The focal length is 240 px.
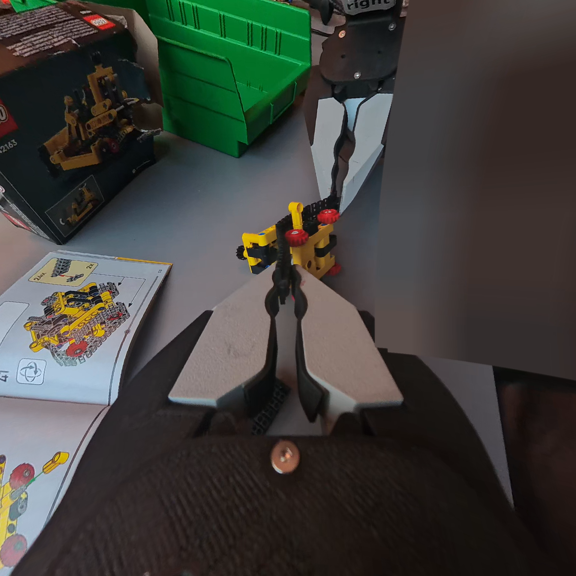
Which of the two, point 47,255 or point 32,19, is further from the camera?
point 47,255

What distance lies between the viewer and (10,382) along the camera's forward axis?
0.156 meters

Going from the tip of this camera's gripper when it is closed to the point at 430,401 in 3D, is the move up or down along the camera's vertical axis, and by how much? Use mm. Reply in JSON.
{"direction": "down", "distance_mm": 45}

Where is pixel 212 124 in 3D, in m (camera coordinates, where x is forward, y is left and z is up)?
(0.283, 0.089, 0.192)

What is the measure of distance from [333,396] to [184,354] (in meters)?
0.048

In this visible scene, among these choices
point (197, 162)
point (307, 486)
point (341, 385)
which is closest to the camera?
point (307, 486)

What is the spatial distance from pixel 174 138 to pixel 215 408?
368mm

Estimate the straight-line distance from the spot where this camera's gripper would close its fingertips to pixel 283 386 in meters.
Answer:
0.091

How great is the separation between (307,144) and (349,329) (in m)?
0.343

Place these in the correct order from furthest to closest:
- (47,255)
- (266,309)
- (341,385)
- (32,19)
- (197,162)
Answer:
(197,162)
(47,255)
(32,19)
(266,309)
(341,385)

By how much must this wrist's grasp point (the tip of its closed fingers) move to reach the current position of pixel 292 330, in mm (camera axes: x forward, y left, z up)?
(53, -4, -51)

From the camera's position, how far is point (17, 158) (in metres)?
0.159

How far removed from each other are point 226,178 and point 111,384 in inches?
9.45

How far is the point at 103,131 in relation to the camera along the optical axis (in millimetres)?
211

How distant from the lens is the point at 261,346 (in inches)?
3.13

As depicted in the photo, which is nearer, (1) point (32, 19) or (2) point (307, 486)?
(2) point (307, 486)

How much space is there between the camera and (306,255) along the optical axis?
0.589ft

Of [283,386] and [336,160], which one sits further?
[336,160]

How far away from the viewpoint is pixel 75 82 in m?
0.172

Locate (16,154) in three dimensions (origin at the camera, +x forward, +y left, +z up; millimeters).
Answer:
(157, 176, 87)

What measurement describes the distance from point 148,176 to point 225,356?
28.8 centimetres

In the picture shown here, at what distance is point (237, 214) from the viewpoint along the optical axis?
0.868 ft

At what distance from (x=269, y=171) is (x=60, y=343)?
26.9 centimetres

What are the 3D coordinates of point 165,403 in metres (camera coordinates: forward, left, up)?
(0.064, 0.032, -0.030)

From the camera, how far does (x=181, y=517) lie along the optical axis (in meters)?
0.042

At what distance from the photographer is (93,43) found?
6.75 inches

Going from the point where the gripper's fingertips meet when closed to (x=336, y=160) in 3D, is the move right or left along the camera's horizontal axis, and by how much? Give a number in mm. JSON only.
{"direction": "right", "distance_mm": 44}
